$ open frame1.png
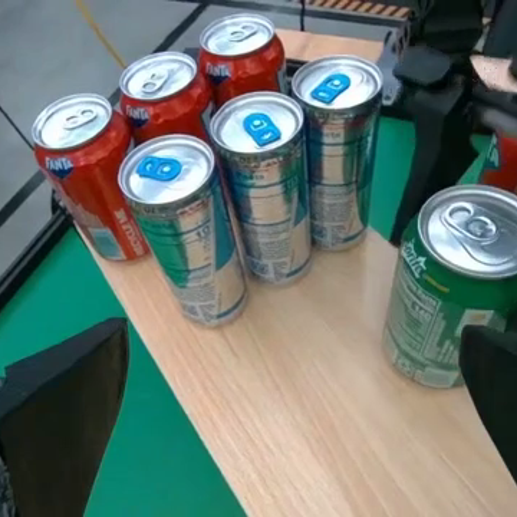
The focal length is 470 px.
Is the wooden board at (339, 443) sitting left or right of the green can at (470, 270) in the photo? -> left
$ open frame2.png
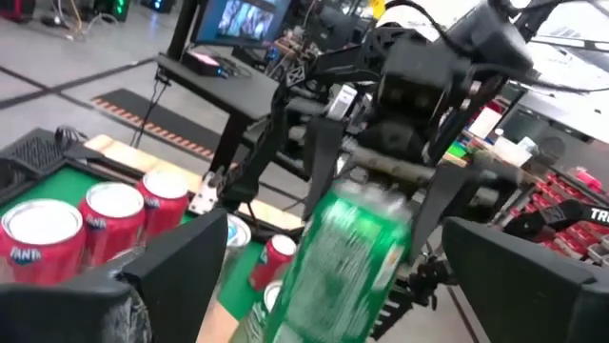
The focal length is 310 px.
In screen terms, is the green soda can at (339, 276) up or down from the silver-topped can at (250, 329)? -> up
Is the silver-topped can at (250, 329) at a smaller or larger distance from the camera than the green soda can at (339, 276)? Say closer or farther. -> farther
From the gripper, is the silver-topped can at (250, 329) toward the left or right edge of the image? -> left
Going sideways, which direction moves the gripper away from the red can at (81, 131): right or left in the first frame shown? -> right
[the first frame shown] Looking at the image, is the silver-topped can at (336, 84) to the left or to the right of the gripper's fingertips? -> right
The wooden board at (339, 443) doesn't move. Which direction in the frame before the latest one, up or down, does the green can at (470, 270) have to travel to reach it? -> down
